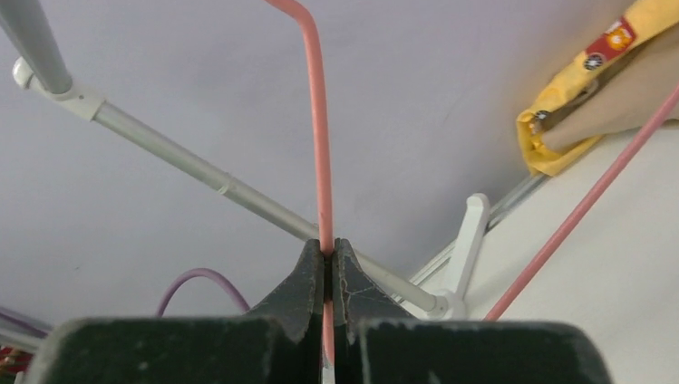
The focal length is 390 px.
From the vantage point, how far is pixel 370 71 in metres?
0.511

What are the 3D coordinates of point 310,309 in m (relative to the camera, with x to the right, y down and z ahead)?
(-0.006, 0.025, 0.082)

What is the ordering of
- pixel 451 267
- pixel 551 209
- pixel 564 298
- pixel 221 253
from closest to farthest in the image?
pixel 564 298 → pixel 551 209 → pixel 451 267 → pixel 221 253

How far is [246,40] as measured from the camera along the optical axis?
46.5 cm

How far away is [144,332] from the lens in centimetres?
3.3

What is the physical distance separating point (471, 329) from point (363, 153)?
54.8 centimetres

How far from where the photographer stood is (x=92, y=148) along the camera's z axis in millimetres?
504

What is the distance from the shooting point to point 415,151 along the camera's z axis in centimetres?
59.1

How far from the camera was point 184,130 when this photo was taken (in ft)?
1.676

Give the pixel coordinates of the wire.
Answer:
[317, 137]

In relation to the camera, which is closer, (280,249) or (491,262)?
(491,262)

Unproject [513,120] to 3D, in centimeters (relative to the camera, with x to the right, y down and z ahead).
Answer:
(25.9, -10.7, 58.8)

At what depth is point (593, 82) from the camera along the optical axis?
1.642 feet

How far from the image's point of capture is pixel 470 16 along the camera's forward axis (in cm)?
49.5

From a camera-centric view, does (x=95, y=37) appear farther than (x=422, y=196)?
No

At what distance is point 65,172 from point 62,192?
35 millimetres

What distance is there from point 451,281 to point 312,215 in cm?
23.2

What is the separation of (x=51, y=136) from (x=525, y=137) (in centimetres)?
64.4
